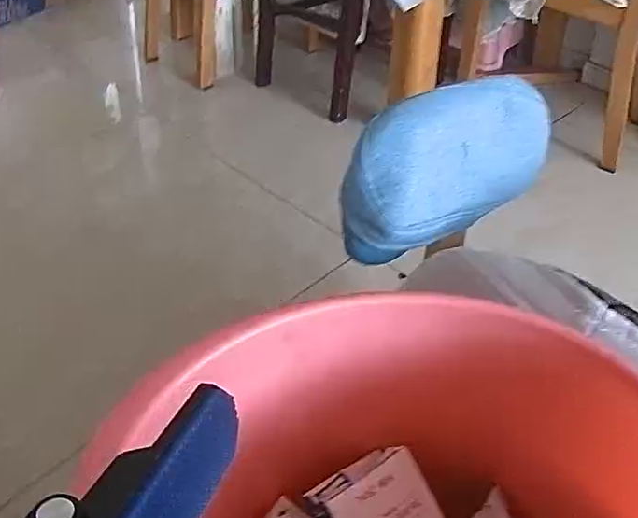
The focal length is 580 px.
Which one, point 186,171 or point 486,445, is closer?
point 486,445

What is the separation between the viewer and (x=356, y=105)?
4.741ft

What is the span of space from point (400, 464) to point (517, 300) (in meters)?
0.106

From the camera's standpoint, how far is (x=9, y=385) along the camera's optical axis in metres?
0.845

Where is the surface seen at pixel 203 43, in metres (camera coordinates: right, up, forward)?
(-0.343, 0.580, 1.497)

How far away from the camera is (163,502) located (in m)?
0.088

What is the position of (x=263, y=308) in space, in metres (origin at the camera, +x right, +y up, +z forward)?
(-0.094, -0.083, 0.967)

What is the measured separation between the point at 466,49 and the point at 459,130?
978 mm

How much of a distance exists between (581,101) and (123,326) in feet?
4.519

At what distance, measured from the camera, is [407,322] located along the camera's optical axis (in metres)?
0.229

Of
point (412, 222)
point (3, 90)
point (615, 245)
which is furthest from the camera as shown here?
point (3, 90)

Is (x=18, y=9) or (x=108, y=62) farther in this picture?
(x=18, y=9)

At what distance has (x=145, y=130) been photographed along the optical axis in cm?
143.7

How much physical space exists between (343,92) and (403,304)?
120.9cm

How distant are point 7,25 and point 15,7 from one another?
0.310ft

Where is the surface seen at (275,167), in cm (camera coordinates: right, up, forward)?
(-10.1, 20.1, 127.2)

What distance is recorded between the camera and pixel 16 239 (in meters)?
1.126

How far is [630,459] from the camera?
189mm

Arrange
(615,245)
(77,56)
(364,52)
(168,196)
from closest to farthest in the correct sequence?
1. (615,245)
2. (168,196)
3. (364,52)
4. (77,56)

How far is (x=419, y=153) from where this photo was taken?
0.432 meters

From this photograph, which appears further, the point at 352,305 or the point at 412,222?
the point at 412,222

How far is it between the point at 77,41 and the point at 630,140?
1983 millimetres

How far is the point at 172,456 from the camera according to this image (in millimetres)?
93
